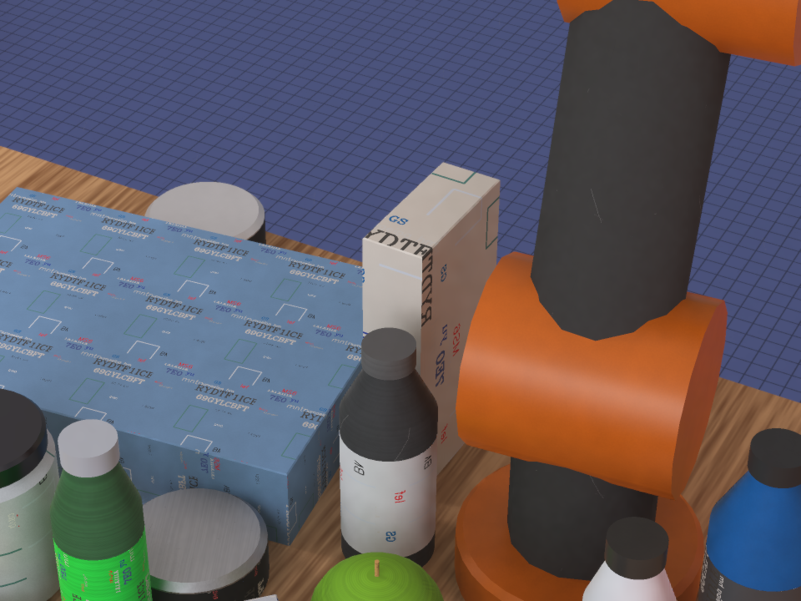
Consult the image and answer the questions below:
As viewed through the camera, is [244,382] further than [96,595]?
Yes

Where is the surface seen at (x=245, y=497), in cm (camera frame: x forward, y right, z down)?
(109.0, -9.0, 11.5)

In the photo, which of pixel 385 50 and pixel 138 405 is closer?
pixel 138 405

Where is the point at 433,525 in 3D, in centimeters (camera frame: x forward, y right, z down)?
(108.3, 1.9, 13.0)

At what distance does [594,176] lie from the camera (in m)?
0.925

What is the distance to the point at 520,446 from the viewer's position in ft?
3.212

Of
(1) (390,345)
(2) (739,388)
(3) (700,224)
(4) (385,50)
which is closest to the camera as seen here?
(1) (390,345)

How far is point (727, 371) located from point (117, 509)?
177.5 cm

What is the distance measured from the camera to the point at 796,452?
912mm

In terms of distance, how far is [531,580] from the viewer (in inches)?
40.60

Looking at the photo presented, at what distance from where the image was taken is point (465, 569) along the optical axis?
3.436ft

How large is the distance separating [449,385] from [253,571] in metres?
0.169

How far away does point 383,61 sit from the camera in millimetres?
3326

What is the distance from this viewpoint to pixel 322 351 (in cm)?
115.9

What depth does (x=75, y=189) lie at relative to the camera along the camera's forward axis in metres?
1.408

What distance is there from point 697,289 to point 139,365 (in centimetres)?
174.1

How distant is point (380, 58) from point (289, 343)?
2.216m
